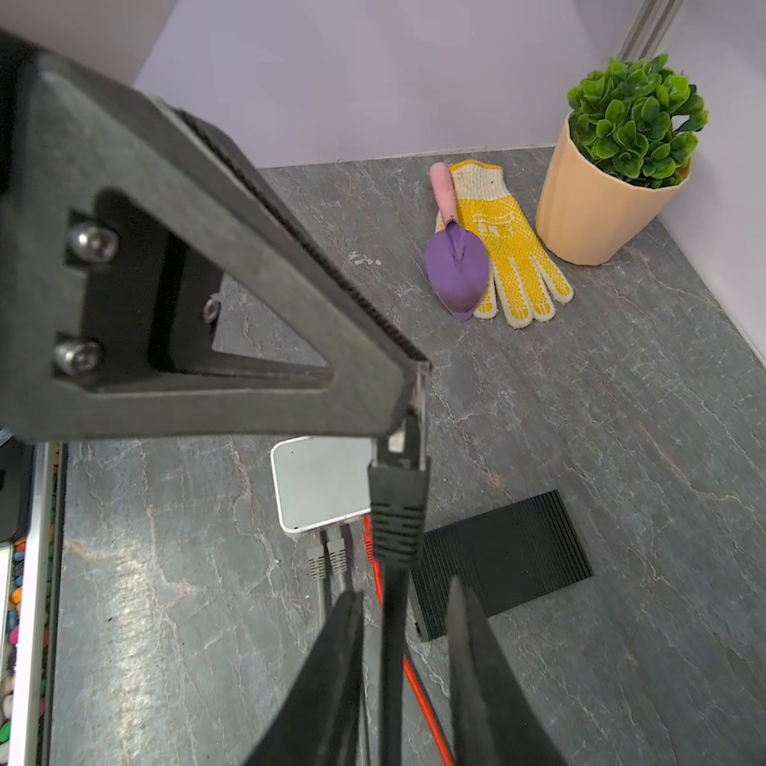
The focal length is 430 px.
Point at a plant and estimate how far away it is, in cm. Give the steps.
Position in the image: (630, 99)
Endpoints: (574, 86), (697, 140)
Apparent span = √((697 - 574)² + (140 - 86)²) = 134 px
Actual span ≈ 13.0 cm
Distance from the camera = focal length × actual span / apparent span = 430 × 13.0 / 134 = 41.7 cm
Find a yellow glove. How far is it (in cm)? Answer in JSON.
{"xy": [528, 275], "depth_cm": 49.8}
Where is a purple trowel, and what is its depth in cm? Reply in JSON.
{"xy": [456, 253], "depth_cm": 47.5}
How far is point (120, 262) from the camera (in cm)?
8.2
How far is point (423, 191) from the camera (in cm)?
55.3
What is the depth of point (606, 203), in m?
0.437
